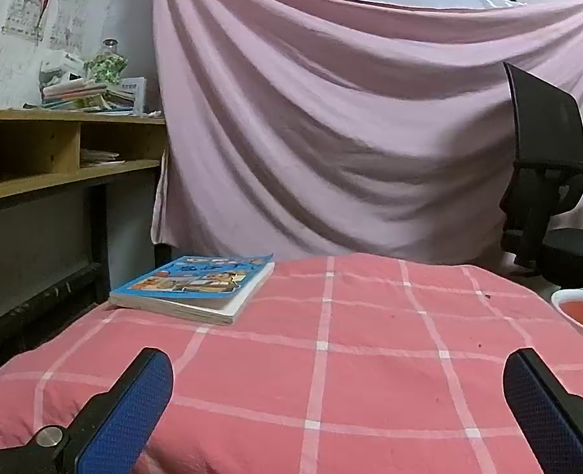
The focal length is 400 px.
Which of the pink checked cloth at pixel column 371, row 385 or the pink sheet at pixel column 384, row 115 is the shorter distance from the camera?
The pink checked cloth.
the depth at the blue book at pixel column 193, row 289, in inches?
15.7 in.
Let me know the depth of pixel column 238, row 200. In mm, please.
1237 mm.
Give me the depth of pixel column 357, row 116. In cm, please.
117.7 cm.
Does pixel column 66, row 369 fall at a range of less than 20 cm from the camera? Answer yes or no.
No.
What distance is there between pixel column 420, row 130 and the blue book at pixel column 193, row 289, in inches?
39.5 in.
